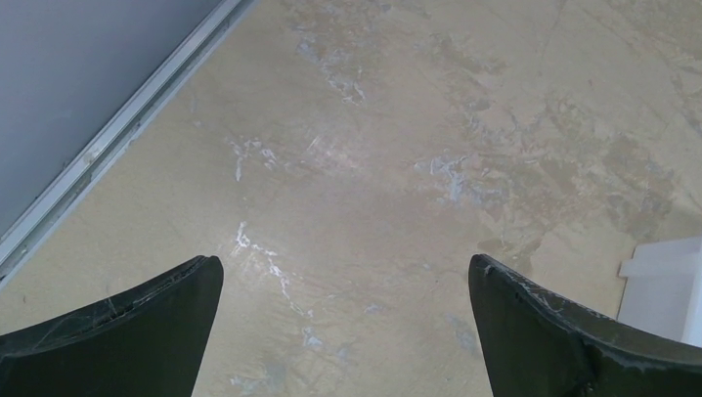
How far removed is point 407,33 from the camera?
36.1cm

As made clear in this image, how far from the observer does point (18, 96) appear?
264mm

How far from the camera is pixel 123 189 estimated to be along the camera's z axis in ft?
1.000

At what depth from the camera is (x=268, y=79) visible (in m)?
0.337

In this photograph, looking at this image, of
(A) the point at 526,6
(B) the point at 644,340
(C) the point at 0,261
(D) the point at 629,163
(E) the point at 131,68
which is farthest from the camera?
(A) the point at 526,6

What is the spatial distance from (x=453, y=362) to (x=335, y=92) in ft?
0.740

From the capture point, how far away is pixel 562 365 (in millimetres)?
79

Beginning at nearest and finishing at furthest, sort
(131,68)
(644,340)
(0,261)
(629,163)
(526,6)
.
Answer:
(644,340) < (0,261) < (131,68) < (629,163) < (526,6)

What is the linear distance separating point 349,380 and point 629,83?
35.8 cm

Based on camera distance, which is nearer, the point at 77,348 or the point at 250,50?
the point at 77,348

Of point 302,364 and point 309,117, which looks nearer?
point 302,364

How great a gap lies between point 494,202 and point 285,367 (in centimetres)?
20.1

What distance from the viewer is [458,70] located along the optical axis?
358 mm

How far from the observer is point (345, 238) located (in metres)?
0.315

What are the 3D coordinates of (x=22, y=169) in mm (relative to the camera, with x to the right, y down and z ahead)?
(-231, -20, 300)

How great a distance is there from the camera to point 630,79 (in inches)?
14.85

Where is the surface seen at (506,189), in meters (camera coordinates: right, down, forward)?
(0.128, -0.008, 0.338)

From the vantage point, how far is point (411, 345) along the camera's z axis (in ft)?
0.992

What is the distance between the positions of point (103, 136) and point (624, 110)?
0.442 meters

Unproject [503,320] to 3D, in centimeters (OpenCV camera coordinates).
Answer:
(4.1, 3.3, 11.2)

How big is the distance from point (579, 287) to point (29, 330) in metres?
0.347

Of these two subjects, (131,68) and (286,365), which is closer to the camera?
(286,365)

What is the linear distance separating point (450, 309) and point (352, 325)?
2.91 inches
